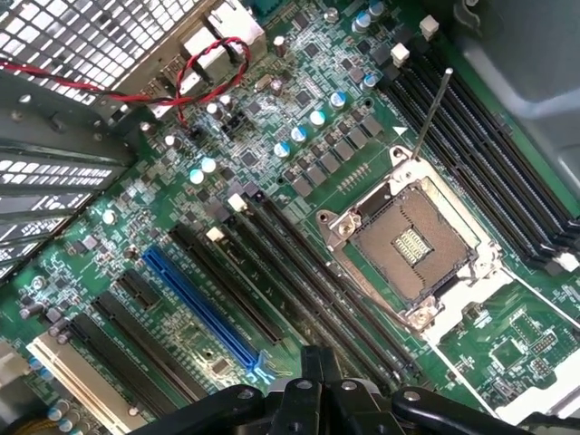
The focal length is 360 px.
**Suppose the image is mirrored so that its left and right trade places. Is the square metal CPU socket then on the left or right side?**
left

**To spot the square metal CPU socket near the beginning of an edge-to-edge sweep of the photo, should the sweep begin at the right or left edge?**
right

